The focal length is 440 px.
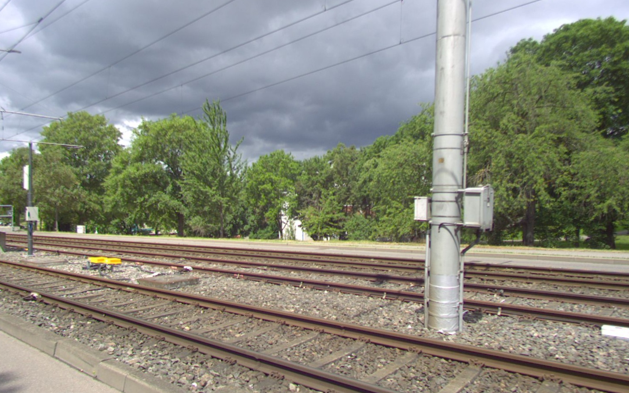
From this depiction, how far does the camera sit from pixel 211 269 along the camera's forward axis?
39.8 feet

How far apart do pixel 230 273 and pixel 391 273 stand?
13.0 ft

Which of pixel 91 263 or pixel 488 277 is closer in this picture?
pixel 488 277

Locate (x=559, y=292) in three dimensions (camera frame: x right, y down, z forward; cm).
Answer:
(387, 148, 724)

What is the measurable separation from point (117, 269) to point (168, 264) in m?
1.48

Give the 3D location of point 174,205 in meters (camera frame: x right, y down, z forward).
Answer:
(-13.65, 0.85, 41.53)

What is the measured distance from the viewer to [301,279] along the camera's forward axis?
10.0 m

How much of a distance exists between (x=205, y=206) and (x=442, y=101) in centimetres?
4052

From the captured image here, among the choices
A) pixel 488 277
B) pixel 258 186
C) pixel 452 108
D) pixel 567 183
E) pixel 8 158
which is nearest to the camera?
pixel 452 108

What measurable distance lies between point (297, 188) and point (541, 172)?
153ft

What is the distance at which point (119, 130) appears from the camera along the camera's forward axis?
62034 mm

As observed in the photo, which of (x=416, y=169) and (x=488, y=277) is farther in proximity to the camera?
(x=416, y=169)

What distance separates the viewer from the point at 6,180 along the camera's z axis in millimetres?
47122

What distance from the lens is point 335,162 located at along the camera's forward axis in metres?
60.6

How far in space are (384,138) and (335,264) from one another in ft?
149

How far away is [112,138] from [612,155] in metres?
57.2

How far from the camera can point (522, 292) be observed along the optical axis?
7.58 metres

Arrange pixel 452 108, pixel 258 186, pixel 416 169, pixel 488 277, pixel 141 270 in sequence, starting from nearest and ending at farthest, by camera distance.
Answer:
1. pixel 452 108
2. pixel 488 277
3. pixel 141 270
4. pixel 416 169
5. pixel 258 186

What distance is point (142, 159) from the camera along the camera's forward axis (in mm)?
45377

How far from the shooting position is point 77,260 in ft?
50.2

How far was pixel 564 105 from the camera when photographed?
24828mm

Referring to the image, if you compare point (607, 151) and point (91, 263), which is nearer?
point (91, 263)

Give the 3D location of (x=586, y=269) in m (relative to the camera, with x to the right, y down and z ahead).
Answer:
(7.16, 1.88, 12.14)
